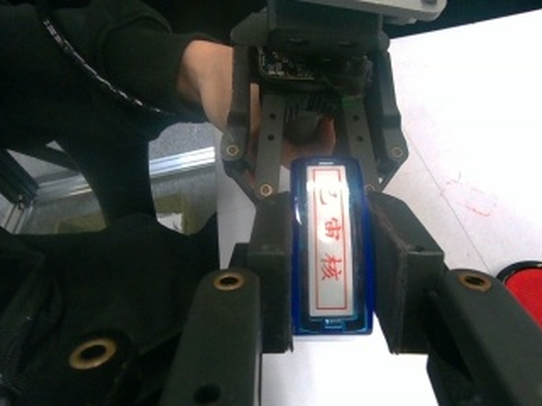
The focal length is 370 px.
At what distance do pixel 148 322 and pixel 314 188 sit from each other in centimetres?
25.0

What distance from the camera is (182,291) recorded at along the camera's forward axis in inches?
12.43

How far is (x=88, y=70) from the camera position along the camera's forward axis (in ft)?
0.904

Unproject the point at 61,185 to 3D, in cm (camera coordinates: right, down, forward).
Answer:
(-78.2, -6.7, 143.0)

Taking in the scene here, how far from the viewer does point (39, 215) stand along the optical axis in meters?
1.346

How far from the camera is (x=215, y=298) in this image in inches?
2.60

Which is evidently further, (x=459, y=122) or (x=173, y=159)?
(x=173, y=159)

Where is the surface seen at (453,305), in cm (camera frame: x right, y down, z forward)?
(3.2, 1.8, 6.3)

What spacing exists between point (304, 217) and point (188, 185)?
1253 millimetres

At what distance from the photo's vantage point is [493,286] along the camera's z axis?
67 millimetres

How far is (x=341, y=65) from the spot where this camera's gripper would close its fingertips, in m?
0.087

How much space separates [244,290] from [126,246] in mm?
301

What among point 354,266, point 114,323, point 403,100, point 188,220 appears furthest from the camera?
point 188,220

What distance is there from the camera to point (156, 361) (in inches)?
2.58

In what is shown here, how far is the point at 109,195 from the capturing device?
47.4cm

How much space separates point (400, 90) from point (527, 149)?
0.150 meters

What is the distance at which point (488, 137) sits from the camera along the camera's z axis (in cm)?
34.8

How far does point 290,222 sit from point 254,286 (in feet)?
0.079

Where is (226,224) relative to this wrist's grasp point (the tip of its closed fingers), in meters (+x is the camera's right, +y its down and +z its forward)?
(-0.056, 0.013, 0.221)

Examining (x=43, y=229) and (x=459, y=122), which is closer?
(x=459, y=122)

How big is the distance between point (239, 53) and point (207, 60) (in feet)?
0.269

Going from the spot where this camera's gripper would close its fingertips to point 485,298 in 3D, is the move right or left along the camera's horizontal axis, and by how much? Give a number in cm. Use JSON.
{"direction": "right", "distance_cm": 2.2}

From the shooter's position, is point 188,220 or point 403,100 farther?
point 188,220

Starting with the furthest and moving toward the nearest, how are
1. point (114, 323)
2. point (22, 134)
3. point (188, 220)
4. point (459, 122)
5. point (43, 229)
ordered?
point (43, 229) > point (188, 220) > point (459, 122) > point (22, 134) > point (114, 323)

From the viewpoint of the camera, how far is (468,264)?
0.268m

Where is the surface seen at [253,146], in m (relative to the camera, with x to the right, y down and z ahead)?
(-0.008, -0.025, 0.167)

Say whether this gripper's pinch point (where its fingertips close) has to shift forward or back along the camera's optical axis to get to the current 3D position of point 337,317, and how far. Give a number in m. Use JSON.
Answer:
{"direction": "back", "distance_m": 0.028}
